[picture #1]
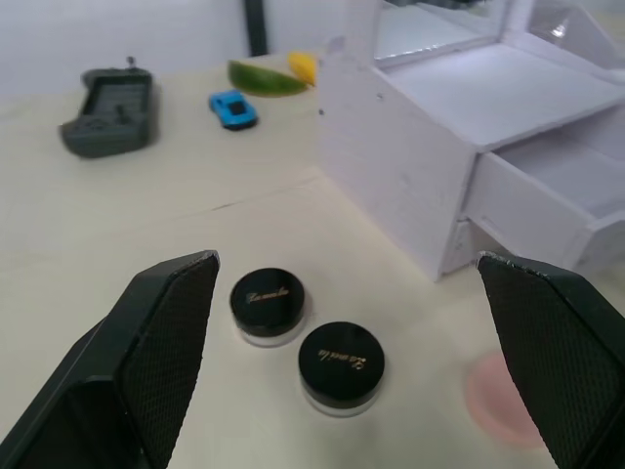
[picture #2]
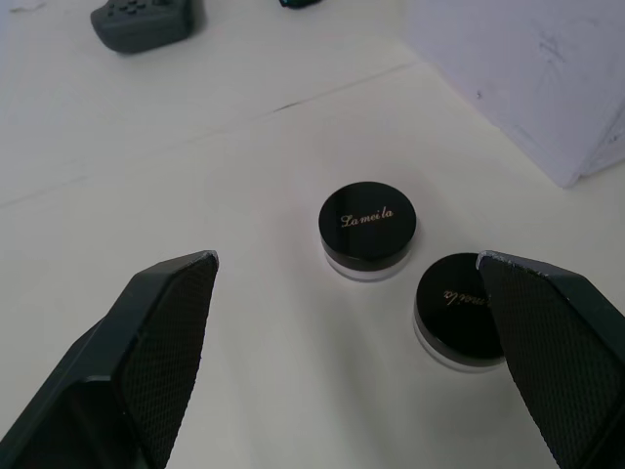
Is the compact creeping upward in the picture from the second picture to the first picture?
no

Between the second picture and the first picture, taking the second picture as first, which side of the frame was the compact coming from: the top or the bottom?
the top

